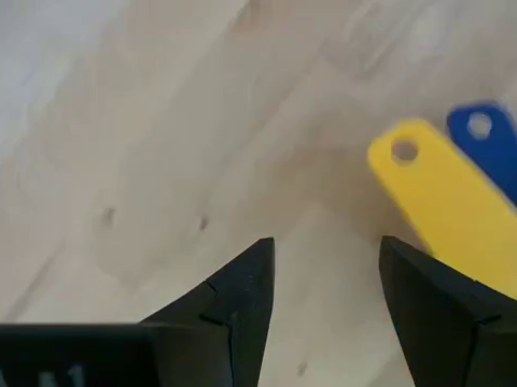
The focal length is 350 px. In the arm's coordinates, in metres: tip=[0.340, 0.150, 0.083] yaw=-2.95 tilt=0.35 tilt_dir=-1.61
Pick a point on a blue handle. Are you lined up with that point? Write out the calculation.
Blue handle: pixel (506, 161)
Where the gripper would land: (305, 230)
Gap right in the image ≈ 0.081 m
Gap up in the image ≈ 0.033 m
Image right, in the arm's axes = (cos(yaw), sin(yaw)) = (cos(-2.95), sin(-2.95)) = (-0.982, -0.190)
Image up, in the arm's axes = (-sin(yaw), cos(yaw)) = (0.190, -0.982)
Move = gap right × image right + gap up × image up = 0.081 × (-0.982, -0.190) + 0.033 × (0.190, -0.982) = (-0.073, -0.048) m
Target = tip + move = (0.340, 0.150) + (-0.073, -0.048) = (0.267, 0.102) m
Length of the move = √((-0.073)² + (-0.048)²) = 0.087 m
Lined up (within 0.02 m)? 0.087 ≥ 0.02, so no
